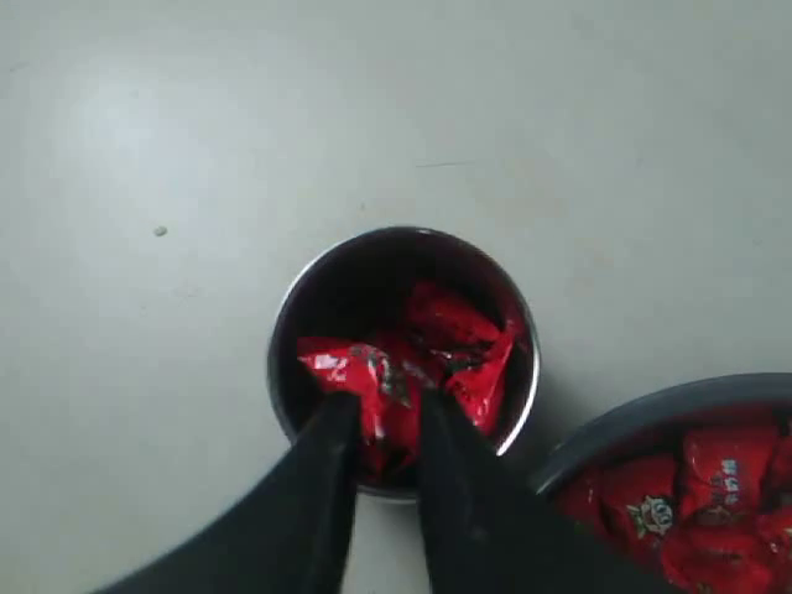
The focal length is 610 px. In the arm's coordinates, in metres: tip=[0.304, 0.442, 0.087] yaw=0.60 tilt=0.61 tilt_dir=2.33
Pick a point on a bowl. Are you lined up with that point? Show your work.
Bowl: pixel (359, 284)
Spot straight below the gripper: (396, 432)
Error right in the image ≈ -0.014 m
Error up in the image ≈ 0.041 m
Image right, in the arm's axes = (cos(yaw), sin(yaw)) = (cos(0.60), sin(0.60)) = (0.825, 0.565)
Image up, in the arm's axes = (-sin(yaw), cos(yaw)) = (-0.565, 0.825)
Move = error right * image right + error up * image up = -0.014 * (0.825, 0.565) + 0.041 * (-0.565, 0.825) = (-0.035, 0.026) m
Goal = tip + move = (0.304, 0.442) + (-0.035, 0.026) = (0.269, 0.468) m
Length of the move = sqrt((-0.035)^2 + 0.026^2) = 0.044 m
Lined up (within 0.02 m)? 0.044 >= 0.02, so no
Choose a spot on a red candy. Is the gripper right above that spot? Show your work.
Red candy: pixel (727, 458)
Spot straight below the gripper: (396, 432)
Error right in the image ≈ 0.095 m
Error up in the image ≈ -0.006 m
Image right, in the arm's axes = (cos(yaw), sin(yaw)) = (cos(0.60), sin(0.60)) = (0.825, 0.565)
Image up, in the arm's axes = (-sin(yaw), cos(yaw)) = (-0.565, 0.825)
Move = error right * image right + error up * image up = 0.095 * (0.825, 0.565) + (-0.006) * (-0.565, 0.825) = (0.082, 0.049) m
Goal = tip + move = (0.304, 0.442) + (0.082, 0.049) = (0.386, 0.491) m
Length of the move = sqrt(0.082^2 + 0.049^2) = 0.096 m
Lined up (within 0.02 m)? 0.096 >= 0.02, so no
